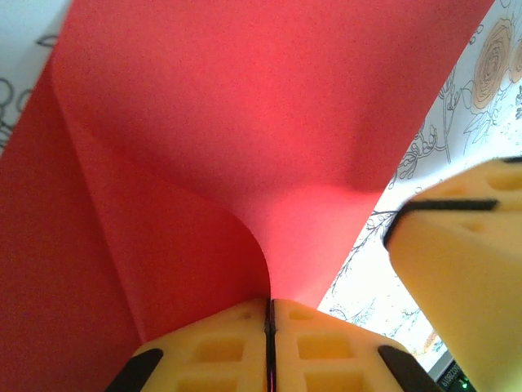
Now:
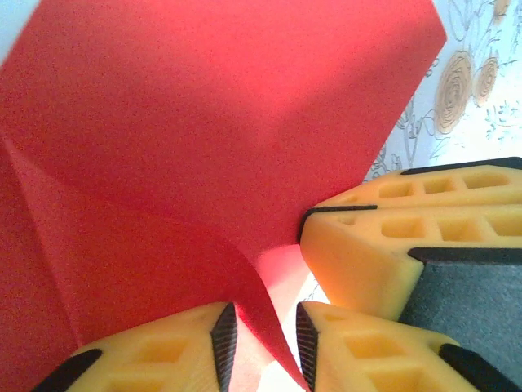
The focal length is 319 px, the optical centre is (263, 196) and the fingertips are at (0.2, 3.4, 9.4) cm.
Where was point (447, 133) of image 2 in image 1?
[481, 108]
